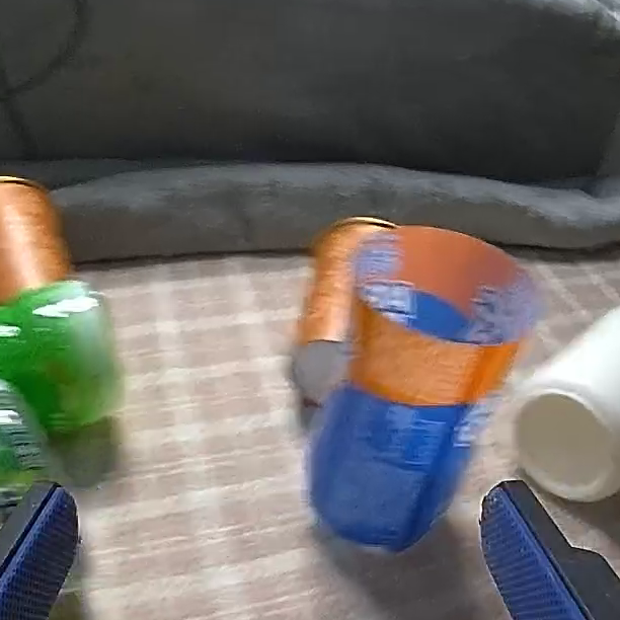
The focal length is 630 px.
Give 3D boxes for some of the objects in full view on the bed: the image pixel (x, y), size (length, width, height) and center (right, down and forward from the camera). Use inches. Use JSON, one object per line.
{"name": "blue and orange cup", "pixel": [442, 319], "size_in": [2.5, 2.4, 4.7], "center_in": [1.4, 1.5, 9.1]}

